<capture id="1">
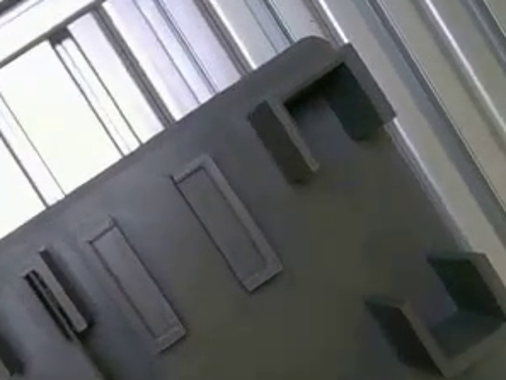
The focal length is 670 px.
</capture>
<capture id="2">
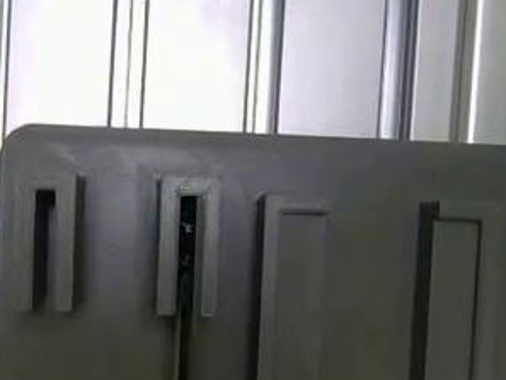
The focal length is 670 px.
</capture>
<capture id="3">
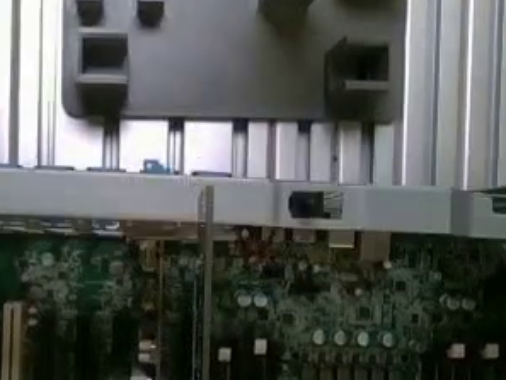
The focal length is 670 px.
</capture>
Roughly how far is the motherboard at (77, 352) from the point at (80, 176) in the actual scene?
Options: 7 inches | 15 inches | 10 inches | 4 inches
7 inches
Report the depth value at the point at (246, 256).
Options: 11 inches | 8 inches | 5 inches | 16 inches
16 inches
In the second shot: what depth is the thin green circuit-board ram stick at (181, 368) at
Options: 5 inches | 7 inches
7 inches
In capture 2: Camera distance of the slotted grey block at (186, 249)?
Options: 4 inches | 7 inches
7 inches
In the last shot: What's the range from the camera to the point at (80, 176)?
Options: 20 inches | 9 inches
9 inches
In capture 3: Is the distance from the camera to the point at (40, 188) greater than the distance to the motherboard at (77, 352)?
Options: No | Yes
No
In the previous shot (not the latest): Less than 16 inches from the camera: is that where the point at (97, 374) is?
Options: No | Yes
Yes
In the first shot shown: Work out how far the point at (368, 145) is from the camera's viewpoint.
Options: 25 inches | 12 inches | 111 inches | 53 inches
12 inches
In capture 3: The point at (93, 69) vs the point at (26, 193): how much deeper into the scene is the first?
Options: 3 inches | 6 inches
6 inches
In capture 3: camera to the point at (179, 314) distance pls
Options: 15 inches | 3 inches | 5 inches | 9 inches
15 inches
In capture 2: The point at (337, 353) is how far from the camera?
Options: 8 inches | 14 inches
8 inches
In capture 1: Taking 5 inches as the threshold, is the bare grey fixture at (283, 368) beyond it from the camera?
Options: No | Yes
Yes
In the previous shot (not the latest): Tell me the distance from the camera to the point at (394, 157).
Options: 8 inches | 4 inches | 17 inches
8 inches
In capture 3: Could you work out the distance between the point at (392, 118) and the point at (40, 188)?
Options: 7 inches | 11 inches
11 inches
